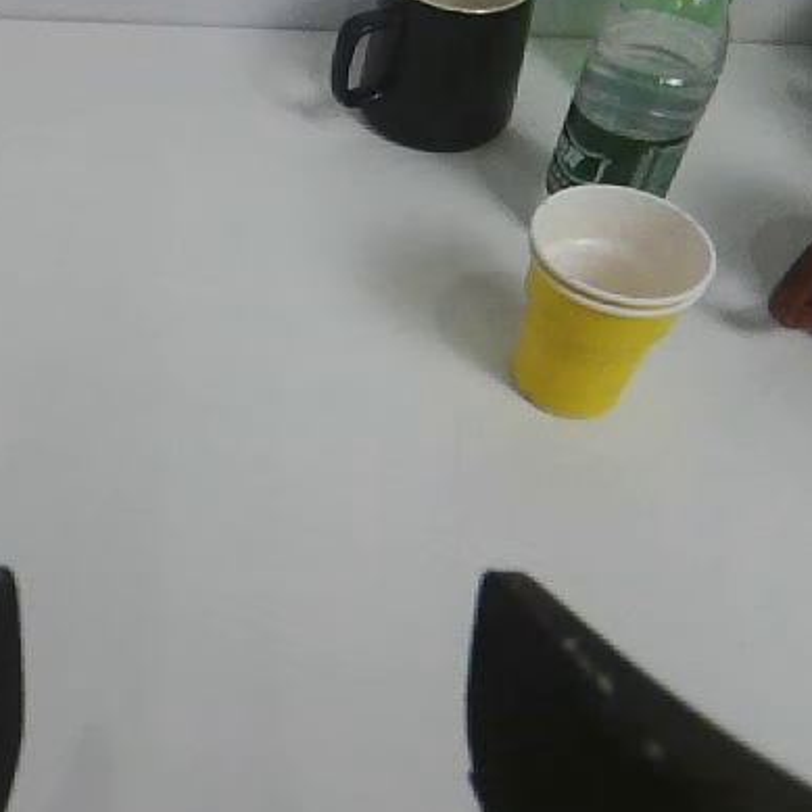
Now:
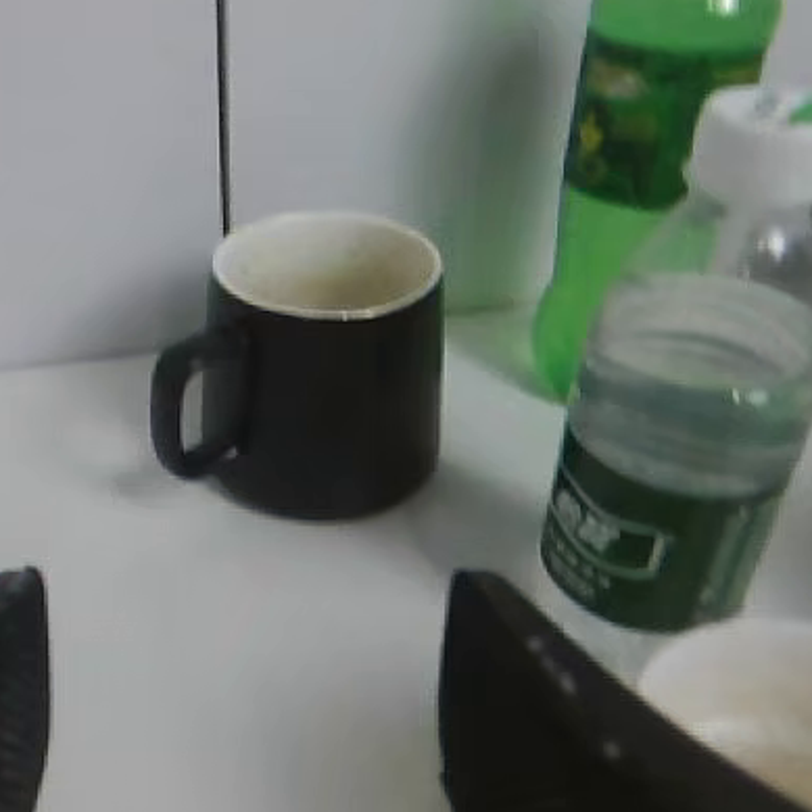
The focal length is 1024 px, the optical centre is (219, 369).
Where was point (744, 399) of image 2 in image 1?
[665, 82]
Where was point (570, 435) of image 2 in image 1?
[573, 102]
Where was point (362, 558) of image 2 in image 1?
[443, 172]
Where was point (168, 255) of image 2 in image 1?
out of view
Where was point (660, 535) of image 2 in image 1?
[604, 160]
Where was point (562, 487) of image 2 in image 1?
[563, 133]
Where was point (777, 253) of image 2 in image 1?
[697, 0]
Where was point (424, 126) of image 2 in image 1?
out of view
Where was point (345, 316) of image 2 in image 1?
[465, 11]
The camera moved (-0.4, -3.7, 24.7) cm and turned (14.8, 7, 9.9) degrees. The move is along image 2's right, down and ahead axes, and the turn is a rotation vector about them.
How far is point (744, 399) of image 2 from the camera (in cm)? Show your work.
In image 1: (665, 82)
Lens distortion: small
Without the rotation = (665, 82) rotated by (-14.8, -7, -9.9) degrees = (479, 303)
Shift in x = 479 − 744 = -265 px
Pixels from centre = 479 − 219 = 260 px
Depth = (focal length × move right − pixels from centre × move ahead) / shift = (1024 × (-0.4) − 260 × 24.7) / (-265) = (-409.6 − 6422) / (-265) = -6831.6 / (-265) = 25.8 cm
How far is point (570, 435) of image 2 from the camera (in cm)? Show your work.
In image 1: (573, 102)
Lens distortion: small
Without the rotation = (573, 102) rotated by (-14.8, -7, -9.9) degrees = (402, 333)
Shift in x = 402 − 570 = -168 px
Pixels from centre = 402 − 219 = 183 px
Depth = (focal length × move right − pixels from centre × move ahead) / shift = (1024 × (-0.4) − 183 × 24.7) / (-168) = (-409.6 − 4520.1) / (-168) = -4929.7 / (-168) = 29.3 cm
